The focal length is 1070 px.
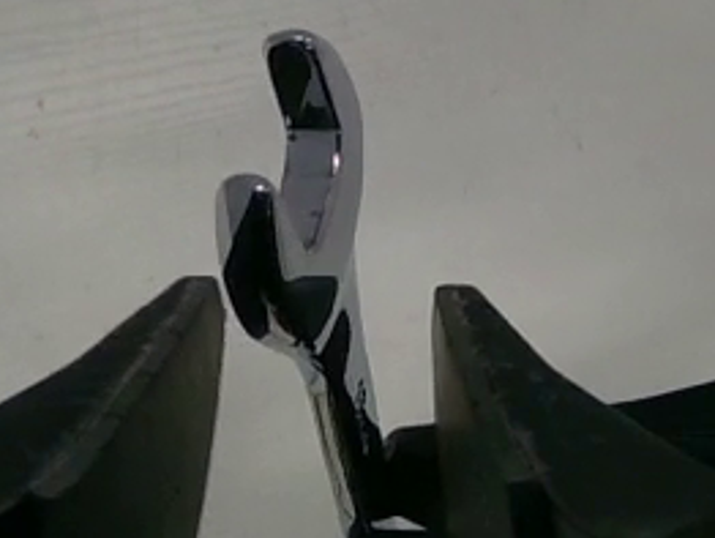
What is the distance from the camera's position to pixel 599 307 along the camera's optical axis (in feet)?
1.253

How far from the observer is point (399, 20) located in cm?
33.3

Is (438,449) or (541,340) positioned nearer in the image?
(438,449)

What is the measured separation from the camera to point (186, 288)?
14.0cm

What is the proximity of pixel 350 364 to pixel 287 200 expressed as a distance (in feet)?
0.089

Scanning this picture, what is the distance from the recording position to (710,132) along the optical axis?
41.4 cm

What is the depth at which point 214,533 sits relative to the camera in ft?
0.995

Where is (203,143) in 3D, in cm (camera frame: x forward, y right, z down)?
(29.8, -4.3, -3.5)

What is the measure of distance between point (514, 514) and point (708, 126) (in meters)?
0.368

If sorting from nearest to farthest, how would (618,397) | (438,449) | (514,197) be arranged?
1. (438,449)
2. (514,197)
3. (618,397)

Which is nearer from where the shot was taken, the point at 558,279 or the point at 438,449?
the point at 438,449

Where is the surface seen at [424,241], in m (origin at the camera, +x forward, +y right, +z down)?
(0.340, 0.021, -0.009)

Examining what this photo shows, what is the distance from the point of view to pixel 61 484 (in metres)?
0.079

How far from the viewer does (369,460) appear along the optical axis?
15.0cm

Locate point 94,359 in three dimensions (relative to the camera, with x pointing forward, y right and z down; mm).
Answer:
(112, -27, 9)

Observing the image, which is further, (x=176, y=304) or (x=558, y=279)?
(x=558, y=279)

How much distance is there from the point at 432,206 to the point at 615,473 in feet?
0.860

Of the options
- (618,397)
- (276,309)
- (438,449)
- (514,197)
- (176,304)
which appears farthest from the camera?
(618,397)

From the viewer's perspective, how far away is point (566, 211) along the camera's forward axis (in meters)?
0.373

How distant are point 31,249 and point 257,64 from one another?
84 mm

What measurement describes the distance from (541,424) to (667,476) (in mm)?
14

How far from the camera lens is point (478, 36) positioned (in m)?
0.350

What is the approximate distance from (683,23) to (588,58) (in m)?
0.055
